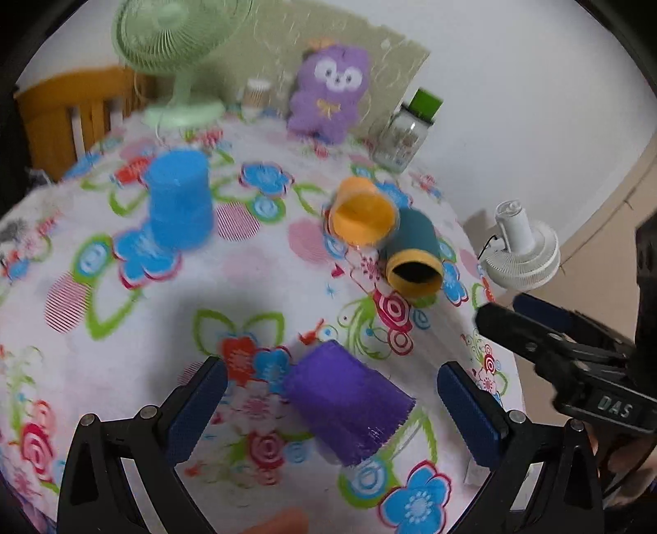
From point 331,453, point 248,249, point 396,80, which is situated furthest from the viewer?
point 396,80

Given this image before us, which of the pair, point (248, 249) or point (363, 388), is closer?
point (363, 388)

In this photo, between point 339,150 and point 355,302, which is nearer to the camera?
point 355,302

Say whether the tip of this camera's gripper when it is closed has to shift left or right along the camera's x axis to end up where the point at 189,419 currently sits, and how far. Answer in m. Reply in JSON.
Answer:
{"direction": "left", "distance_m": 0.050}

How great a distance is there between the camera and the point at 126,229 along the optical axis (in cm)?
19.0

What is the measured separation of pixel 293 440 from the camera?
160 millimetres

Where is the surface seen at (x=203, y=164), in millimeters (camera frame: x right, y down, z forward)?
(-100, -97, 164)

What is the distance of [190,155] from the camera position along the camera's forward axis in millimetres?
164

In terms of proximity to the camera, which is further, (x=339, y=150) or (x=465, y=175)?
(x=465, y=175)

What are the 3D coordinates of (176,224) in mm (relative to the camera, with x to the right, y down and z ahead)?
(-126, -51, 175)

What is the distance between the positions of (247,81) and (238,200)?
1.094ft

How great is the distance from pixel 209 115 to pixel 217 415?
468 mm

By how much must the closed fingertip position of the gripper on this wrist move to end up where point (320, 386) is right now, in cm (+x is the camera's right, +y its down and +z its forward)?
(-0.6, 2.6, 1.7)

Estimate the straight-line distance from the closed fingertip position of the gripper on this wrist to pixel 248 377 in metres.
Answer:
0.082

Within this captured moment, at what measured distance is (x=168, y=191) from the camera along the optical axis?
0.149 meters

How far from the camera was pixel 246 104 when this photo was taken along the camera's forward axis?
0.399 m

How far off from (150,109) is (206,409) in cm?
52.3

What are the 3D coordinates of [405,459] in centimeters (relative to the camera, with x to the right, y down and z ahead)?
(6.6, 15.1, 17.7)

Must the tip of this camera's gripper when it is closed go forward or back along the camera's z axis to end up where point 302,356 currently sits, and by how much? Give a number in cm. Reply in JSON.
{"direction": "forward", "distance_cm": 7.0}

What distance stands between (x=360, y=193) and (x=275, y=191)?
0.375 ft

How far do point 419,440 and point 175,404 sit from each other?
0.209 meters

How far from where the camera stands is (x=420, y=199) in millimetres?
448

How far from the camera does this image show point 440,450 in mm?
191

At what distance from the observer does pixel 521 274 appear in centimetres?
59.0

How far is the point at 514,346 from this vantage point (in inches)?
3.85

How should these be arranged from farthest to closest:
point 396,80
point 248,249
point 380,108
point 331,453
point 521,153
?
point 521,153 > point 380,108 > point 396,80 > point 248,249 > point 331,453

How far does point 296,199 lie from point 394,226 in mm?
126
